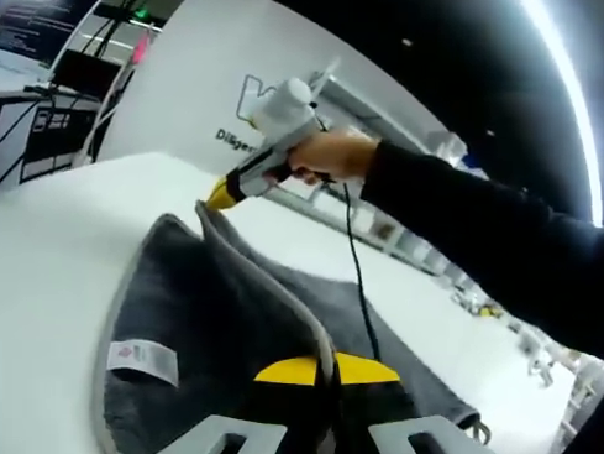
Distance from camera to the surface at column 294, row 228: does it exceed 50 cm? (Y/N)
Y
